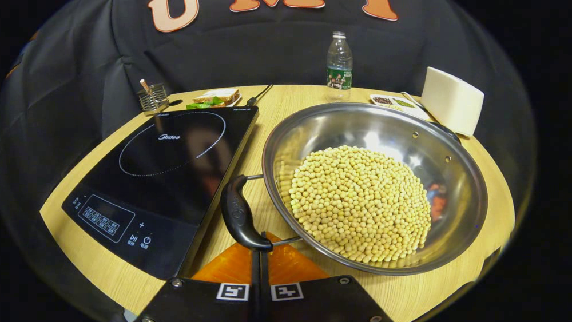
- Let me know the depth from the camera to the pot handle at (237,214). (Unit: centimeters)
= 11.8
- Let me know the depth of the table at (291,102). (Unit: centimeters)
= 47.7
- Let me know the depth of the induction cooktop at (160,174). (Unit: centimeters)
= 18.6
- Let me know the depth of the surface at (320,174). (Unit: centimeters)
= 23.2
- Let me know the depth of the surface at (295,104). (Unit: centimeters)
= 46.9
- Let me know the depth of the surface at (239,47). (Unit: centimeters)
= 55.1
